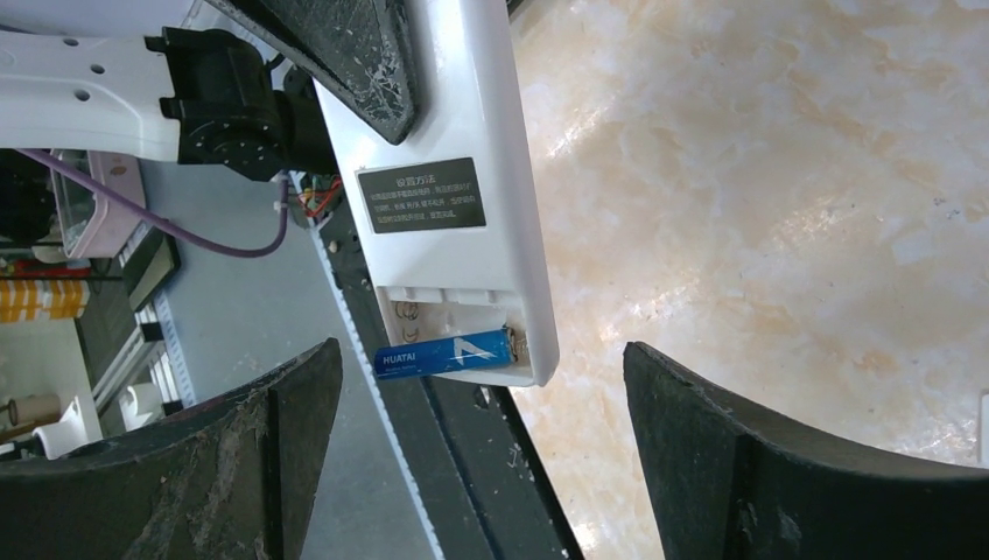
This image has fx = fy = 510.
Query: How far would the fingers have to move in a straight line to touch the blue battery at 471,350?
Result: I'd put it at 6 mm.
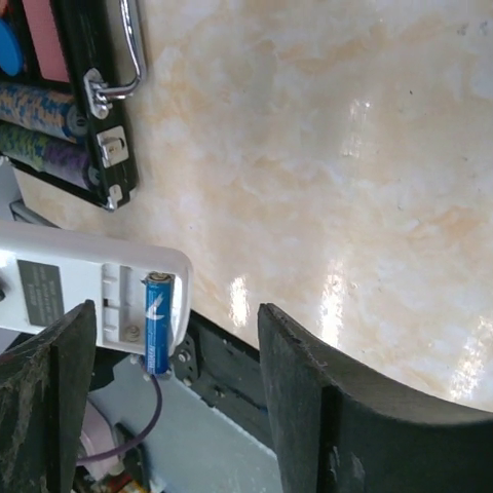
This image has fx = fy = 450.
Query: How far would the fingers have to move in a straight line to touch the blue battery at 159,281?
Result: I'd put it at 26 mm.
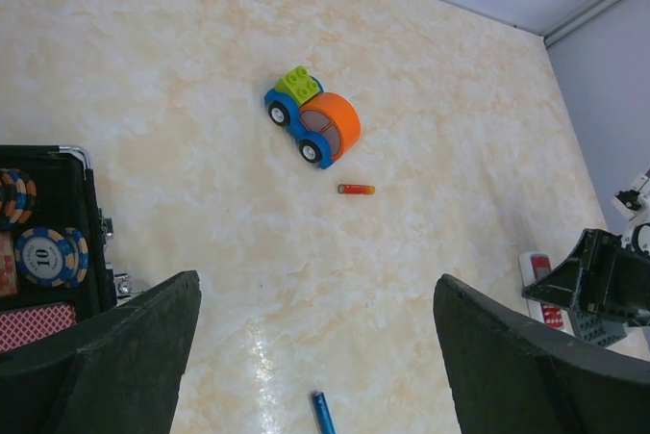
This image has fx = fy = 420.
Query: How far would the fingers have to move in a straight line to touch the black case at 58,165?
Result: I'd put it at 223 mm.
